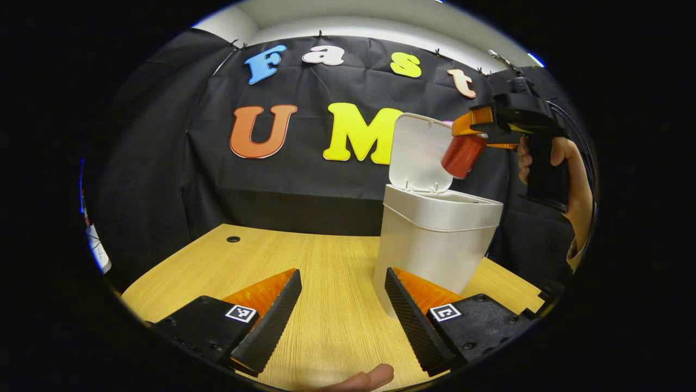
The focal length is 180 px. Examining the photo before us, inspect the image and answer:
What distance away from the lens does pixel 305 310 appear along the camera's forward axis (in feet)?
0.908

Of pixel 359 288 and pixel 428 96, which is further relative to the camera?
pixel 428 96

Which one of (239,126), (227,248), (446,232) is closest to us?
(446,232)

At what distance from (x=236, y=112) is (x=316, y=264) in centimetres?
77.2

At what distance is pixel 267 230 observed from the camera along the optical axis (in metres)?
0.641

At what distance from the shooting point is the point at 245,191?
623mm

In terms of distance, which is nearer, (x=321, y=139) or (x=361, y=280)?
(x=361, y=280)

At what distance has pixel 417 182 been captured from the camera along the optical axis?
1.214ft

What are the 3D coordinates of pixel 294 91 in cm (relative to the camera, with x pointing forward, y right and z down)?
(61.5, -22.3, -55.2)

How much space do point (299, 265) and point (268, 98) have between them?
768 mm

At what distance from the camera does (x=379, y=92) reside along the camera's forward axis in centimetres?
67.5

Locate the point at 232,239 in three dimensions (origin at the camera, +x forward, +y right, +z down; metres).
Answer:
(0.508, -0.396, 0.159)

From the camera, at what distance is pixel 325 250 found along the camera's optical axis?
54.8cm

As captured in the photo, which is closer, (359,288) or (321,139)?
(359,288)

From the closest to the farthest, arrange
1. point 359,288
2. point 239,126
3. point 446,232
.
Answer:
point 446,232
point 359,288
point 239,126

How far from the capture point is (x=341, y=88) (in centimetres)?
64.6

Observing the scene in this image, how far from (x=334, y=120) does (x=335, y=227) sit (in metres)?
0.509

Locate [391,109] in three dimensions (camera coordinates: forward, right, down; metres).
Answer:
(0.688, 0.217, -0.481)

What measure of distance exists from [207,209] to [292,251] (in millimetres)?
477

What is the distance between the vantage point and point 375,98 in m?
0.674

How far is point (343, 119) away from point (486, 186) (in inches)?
30.72

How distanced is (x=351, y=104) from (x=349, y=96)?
5.1 centimetres

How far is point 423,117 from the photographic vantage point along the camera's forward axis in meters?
0.324
